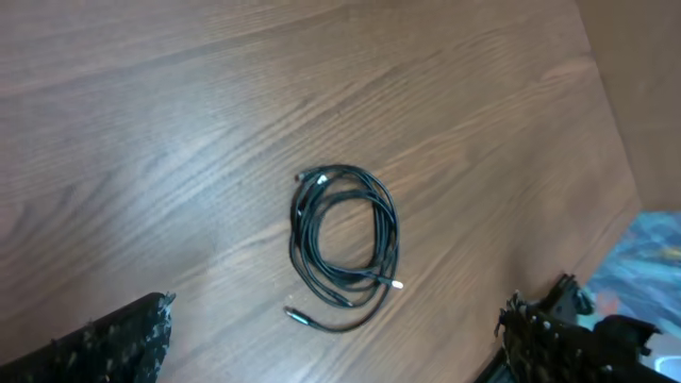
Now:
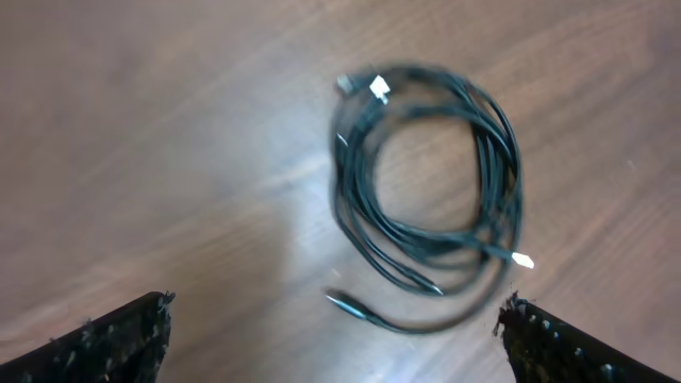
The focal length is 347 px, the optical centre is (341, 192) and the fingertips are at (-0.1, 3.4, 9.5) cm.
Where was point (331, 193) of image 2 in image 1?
[289, 246]
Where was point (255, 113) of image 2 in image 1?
[244, 194]
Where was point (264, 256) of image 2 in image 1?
[247, 289]
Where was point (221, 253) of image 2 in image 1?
[220, 288]
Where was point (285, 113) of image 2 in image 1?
[263, 194]
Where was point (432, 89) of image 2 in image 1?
[352, 181]
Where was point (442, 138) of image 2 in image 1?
[355, 211]
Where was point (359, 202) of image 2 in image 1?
[308, 251]
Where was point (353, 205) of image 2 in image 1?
[304, 253]
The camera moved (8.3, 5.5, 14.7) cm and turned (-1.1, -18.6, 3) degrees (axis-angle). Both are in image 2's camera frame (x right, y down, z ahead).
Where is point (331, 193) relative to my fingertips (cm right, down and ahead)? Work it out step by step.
Match in image 1: (289, 246)
Lens distortion: small
With the camera's turn undone = (289, 246) rotated by (1.1, 18.6, -3) degrees = (405, 239)
Disparity in x = 405 - 331 = 74 px
Pixels from centre = 405 - 341 = 64 px
Depth = (focal length · move right - pixels from centre · move ahead) / disparity = (347 · 8.3 - 64 · 14.7) / 74 = (2880.1 - 940.8) / 74 = 1939.3 / 74 = 26.2 cm
Right of the camera = (x - centre x) · depth / focal length = (331 - 341) · 26.2 / 347 = -0.8 cm
Down from the camera = (y - centre y) · depth / focal length = (193 - 192) · 26.2 / 347 = 0.1 cm
From the fingertips = (right, down, depth) - fingertips = (-0.8, 0.1, 26.2) - (-0.1, 3.4, 9.5) = (-0.7, -3.3, 16.7) cm
If I closed now, would that point be between the fingertips? no
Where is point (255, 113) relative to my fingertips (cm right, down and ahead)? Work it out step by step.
Match in image 1: (244, 194)
Lens distortion: small
With the camera's turn undone = (244, 194) rotated by (1.1, 18.6, -3) degrees = (359, 189)
Disparity in x = 359 - 255 = 104 px
Pixels from centre = 359 - 341 = 18 px
Depth = (focal length · move right - pixels from centre · move ahead) / disparity = (347 · 8.3 - 18 · 14.7) / 104 = (2880.1 - 264.6) / 104 = 2615.5 / 104 = 25.1 cm
Right of the camera = (x - centre x) · depth / focal length = (255 - 341) · 25.1 / 347 = -6.2 cm
Down from the camera = (y - centre y) · depth / focal length = (113 - 192) · 25.1 / 347 = -5.7 cm
From the fingertips = (right, down, depth) - fingertips = (-6.2, -5.7, 25.1) - (-0.1, 3.4, 9.5) = (-6.1, -9.1, 15.6) cm
If I closed now, would that point be between the fingertips? no
